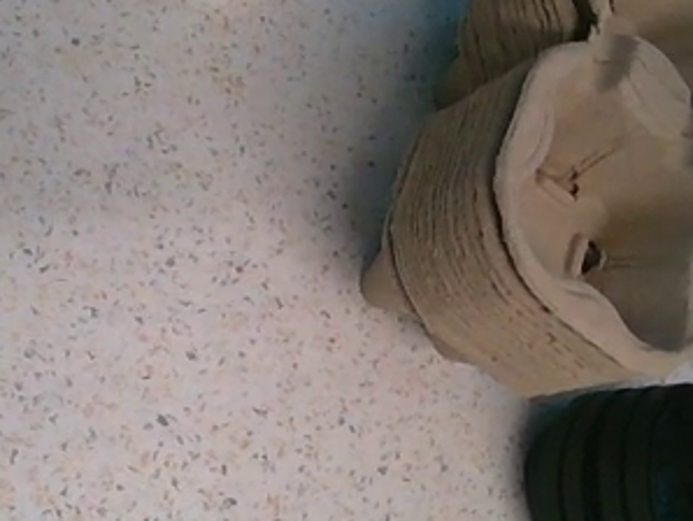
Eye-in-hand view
Verify: the surface at (x=403, y=3) has smaller depth from the camera than the surface at (x=326, y=377). No.
Taking 200 mm as the threshold, is the surface at (x=498, y=26) beyond it from the camera? Yes.
As seen in the photo, which lies farther from the camera: the surface at (x=122, y=229) or the surface at (x=317, y=254)? The surface at (x=317, y=254).
What's the straight distance from the surface at (x=317, y=254) over to the surface at (x=122, y=229)? Approximately 86 mm.
